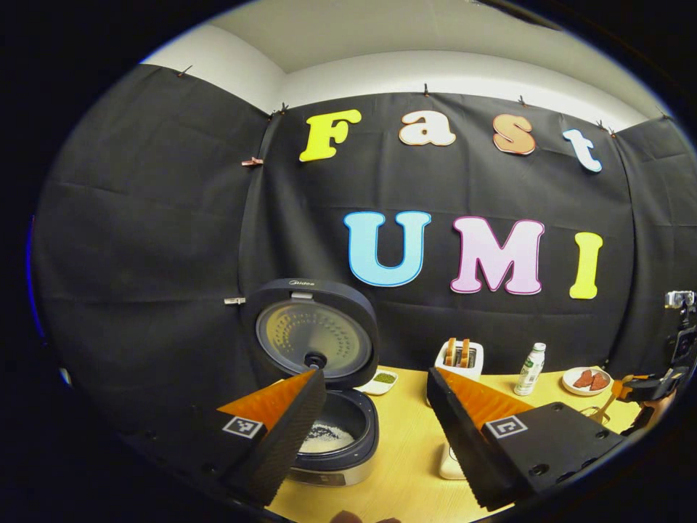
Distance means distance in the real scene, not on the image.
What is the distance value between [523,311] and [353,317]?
2.351ft

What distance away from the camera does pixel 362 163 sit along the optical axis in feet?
2.948

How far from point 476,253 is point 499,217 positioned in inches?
7.00

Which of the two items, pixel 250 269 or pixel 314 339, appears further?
pixel 250 269

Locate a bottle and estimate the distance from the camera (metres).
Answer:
[531,369], 0.431 metres

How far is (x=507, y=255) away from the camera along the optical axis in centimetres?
69.0

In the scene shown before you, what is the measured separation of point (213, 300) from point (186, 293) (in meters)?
0.142

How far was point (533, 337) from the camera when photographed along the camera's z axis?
2.068ft

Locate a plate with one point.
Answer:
(585,381)

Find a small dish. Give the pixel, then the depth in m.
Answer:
(382, 379), 0.686 m

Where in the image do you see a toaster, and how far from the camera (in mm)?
(459,358), 523 mm

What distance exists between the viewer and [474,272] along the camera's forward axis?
741 mm

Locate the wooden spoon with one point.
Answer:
(600, 412)

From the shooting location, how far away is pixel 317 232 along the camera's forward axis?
0.965 meters

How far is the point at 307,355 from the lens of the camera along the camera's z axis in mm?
407

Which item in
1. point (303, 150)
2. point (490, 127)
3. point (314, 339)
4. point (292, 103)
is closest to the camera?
point (314, 339)

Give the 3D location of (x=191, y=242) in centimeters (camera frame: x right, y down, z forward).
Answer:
(-63.7, -8.5, 77.8)

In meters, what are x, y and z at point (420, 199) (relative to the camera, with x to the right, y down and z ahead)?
(0.265, -0.268, 0.816)

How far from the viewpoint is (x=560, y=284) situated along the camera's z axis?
58.7 cm

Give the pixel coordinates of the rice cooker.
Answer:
(336, 443)

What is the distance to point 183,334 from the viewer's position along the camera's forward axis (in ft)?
2.323

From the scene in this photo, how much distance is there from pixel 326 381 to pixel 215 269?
2.497ft

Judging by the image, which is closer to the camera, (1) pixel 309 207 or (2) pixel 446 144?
(2) pixel 446 144
